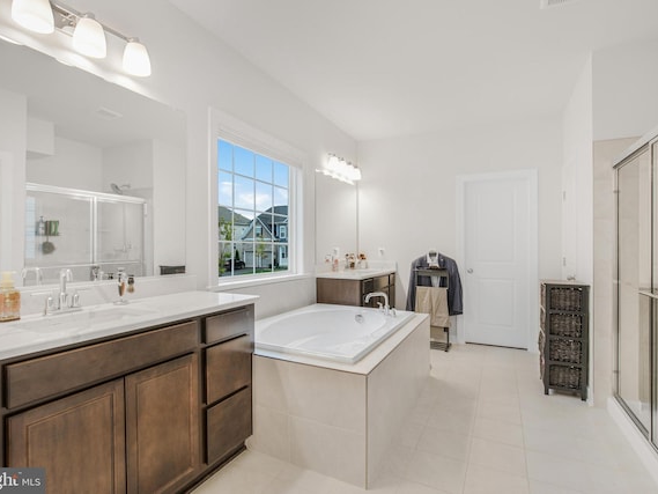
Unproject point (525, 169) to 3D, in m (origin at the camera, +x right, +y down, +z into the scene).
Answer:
(2.20, -0.87, 3.80)

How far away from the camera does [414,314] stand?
2.95 metres

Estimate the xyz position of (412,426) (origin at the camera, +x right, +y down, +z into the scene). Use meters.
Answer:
(0.54, 1.17, 2.23)

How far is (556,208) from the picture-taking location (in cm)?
367

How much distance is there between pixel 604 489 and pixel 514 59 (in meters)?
2.82

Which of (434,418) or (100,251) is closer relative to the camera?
(100,251)

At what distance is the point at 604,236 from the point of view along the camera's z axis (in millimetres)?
2480

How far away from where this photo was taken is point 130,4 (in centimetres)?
185

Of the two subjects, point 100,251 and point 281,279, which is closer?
point 100,251

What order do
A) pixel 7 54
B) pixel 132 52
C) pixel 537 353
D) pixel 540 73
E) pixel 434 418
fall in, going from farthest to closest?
pixel 537 353 > pixel 540 73 > pixel 434 418 > pixel 132 52 > pixel 7 54

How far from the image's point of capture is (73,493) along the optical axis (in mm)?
1164

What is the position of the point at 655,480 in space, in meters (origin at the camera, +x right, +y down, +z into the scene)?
(1.63, 1.17, 1.68)

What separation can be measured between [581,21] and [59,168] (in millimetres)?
3117

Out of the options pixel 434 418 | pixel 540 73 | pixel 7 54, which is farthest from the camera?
pixel 540 73

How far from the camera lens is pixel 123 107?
6.08 feet

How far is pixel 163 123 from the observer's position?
2.04 meters

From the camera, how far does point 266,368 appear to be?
193 cm

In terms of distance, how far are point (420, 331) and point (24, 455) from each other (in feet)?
7.80

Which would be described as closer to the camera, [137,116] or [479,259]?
[137,116]

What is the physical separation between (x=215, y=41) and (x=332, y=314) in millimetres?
2339

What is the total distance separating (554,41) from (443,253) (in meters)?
2.37

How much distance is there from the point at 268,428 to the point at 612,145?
9.89 ft

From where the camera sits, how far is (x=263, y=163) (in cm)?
310
